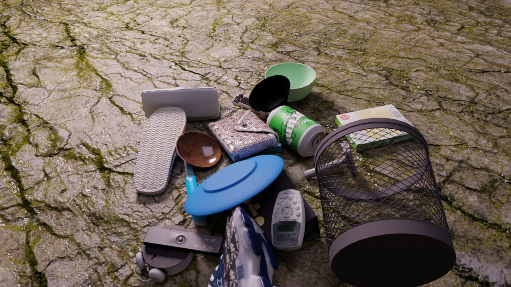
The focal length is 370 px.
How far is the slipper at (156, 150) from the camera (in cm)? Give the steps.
Opposite edges: (172, 106), (144, 194)
Real size across the view ≈ 23.0 cm
Size in the image = √((172 - 144)² + (194 - 106)²) = 92 px
Distance from the camera = focal length × real size / size in the image = 370 × 23.0 / 92 = 92.5 cm
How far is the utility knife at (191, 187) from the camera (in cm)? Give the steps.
Opposite edges: (184, 161), (201, 226)
Real size across the view ≈ 15.4 cm
Size in the image = √((201 - 184)² + (226 - 161)²) = 67 px
Distance from the camera = focal length × real size / size in the image = 370 × 15.4 / 67 = 85.0 cm
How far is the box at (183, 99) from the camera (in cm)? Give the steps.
Opposite edges: (142, 105), (219, 103)
Real size across the view ≈ 21.7 cm
Size in the image = √((219 - 142)² + (105 - 103)²) = 77 px
Distance from the camera = focal length × real size / size in the image = 370 × 21.7 / 77 = 104.3 cm
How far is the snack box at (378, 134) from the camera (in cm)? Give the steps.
Opposite edges: (347, 138), (412, 125)
Real size across the view ≈ 17.6 cm
Size in the image = √((412 - 347)² + (138 - 125)²) = 66 px
Distance from the camera = focal length × real size / size in the image = 370 × 17.6 / 66 = 98.7 cm
